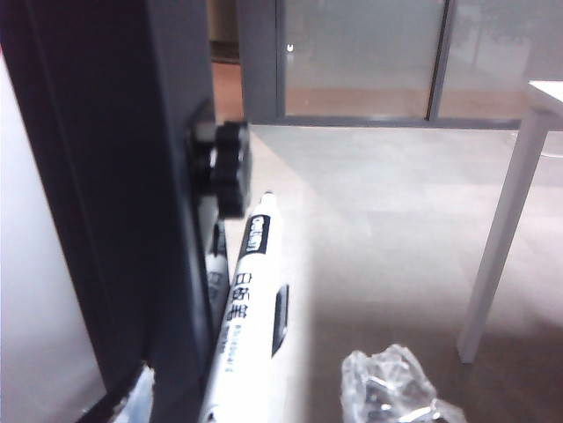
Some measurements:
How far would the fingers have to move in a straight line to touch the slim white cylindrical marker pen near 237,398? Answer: Looks like 0.8 centimetres.
